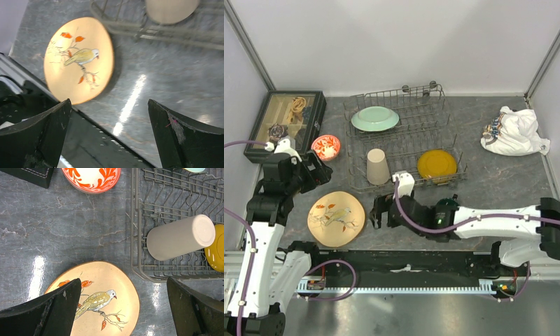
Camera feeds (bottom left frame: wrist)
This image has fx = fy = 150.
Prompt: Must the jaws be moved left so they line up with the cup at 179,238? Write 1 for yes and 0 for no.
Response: 0

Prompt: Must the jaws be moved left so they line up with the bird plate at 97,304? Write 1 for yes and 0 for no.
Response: 1

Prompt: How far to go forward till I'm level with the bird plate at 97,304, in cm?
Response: Estimated 6.0 cm.

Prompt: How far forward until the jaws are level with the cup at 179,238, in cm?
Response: Looks like 13.8 cm.

